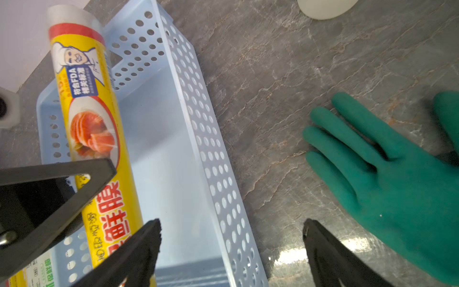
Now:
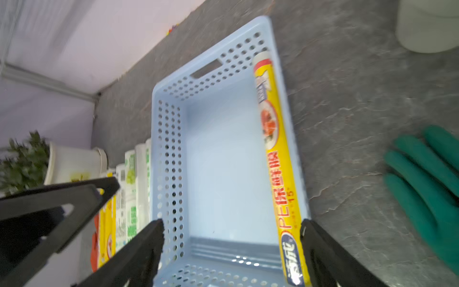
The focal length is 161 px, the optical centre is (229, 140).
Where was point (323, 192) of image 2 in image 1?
[256, 185]
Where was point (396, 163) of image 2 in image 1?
[313, 139]
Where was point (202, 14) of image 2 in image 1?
[104, 0]
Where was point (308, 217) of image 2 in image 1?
[246, 215]
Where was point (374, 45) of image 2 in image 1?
[280, 17]
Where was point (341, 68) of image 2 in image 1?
[254, 46]
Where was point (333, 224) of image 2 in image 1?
[270, 217]
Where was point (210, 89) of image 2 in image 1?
[122, 90]
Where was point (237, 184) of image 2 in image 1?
[170, 196]
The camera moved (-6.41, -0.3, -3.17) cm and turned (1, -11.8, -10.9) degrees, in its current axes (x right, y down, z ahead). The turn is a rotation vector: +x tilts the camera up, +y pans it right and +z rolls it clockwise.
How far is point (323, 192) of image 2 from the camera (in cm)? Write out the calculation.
Same point in image 1: (256, 185)
Lens distortion: small
Without the rotation = (256, 185) rotated by (-1, 11.8, 10.9) degrees = (282, 198)
Parallax in x = 282 - 323 = -41 px
Pixels from centre = 282 - 229 = 53 px
Depth = (focal length * move right - pixels from centre * move ahead) / parallax = (161 * (-6.41) - 53 * (-3.17)) / (-41) = (-1032.01 - (-168.01)) / (-41) = -864 / (-41) = 21.1 cm
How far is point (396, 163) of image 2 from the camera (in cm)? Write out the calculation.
Same point in image 1: (313, 139)
Lens distortion: small
Without the rotation = (313, 139) rotated by (-1, 11.8, 10.9) degrees = (359, 164)
Parallax in x = 359 - 396 = -37 px
Pixels from centre = 359 - 229 = 130 px
Depth = (focal length * move right - pixels from centre * move ahead) / parallax = (161 * (-6.41) - 130 * (-3.17)) / (-37) = (-1032.01 - (-412.1)) / (-37) = -619.91 / (-37) = 16.8 cm
